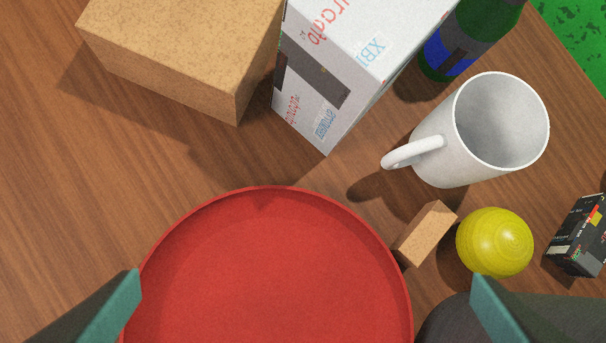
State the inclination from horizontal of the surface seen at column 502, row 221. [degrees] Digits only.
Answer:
35
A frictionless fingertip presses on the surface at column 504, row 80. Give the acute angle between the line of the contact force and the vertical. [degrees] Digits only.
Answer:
90
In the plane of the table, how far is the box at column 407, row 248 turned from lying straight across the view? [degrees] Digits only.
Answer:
48
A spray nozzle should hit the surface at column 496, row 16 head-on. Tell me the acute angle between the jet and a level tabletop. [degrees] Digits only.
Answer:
20
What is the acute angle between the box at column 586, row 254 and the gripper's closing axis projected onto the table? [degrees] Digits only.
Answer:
51
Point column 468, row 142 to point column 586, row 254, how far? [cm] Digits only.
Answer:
13.0
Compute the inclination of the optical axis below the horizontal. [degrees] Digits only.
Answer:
76
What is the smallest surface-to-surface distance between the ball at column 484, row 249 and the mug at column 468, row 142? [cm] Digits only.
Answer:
2.1
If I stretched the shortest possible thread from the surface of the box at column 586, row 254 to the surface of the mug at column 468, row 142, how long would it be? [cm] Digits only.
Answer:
8.8
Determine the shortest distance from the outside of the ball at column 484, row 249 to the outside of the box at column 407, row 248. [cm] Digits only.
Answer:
0.5
